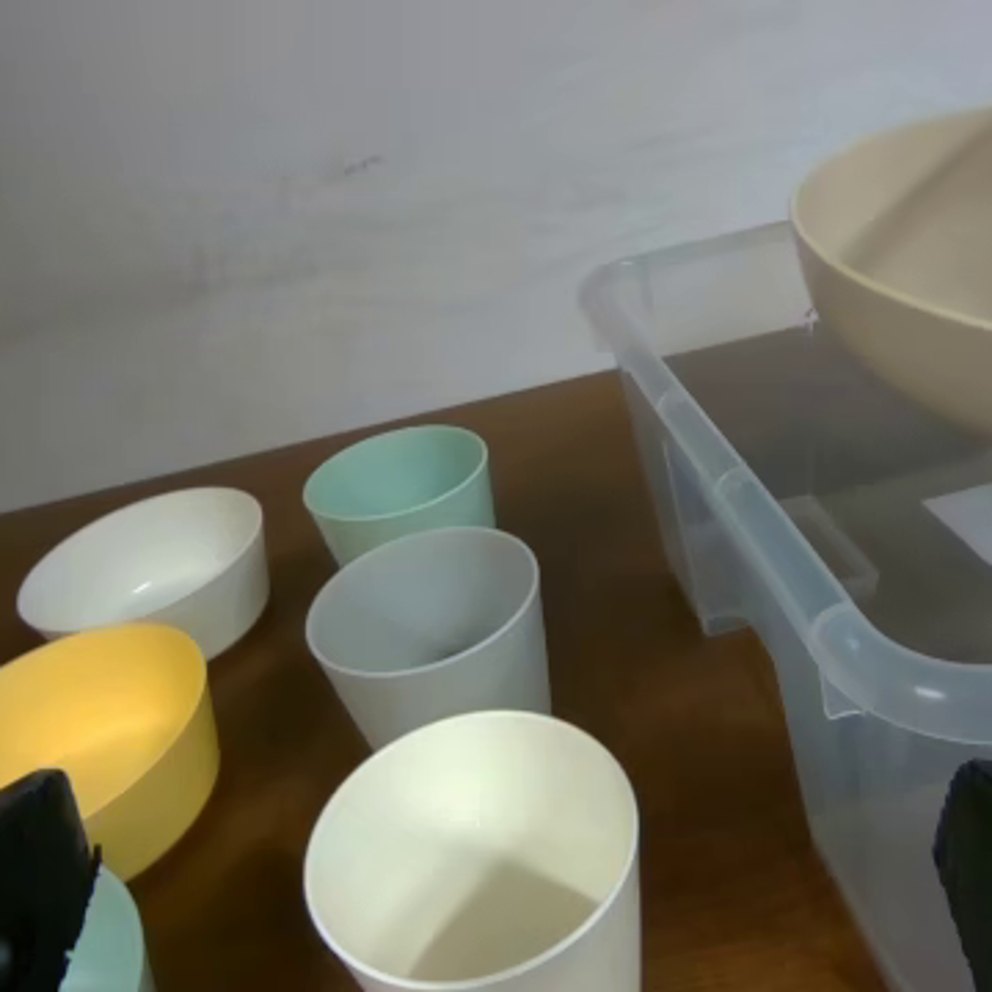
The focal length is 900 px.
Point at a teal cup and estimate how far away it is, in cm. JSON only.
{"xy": [400, 483], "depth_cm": 39.9}
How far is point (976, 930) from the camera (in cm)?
8.9
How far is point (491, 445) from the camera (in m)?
0.564
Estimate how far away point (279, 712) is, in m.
0.383
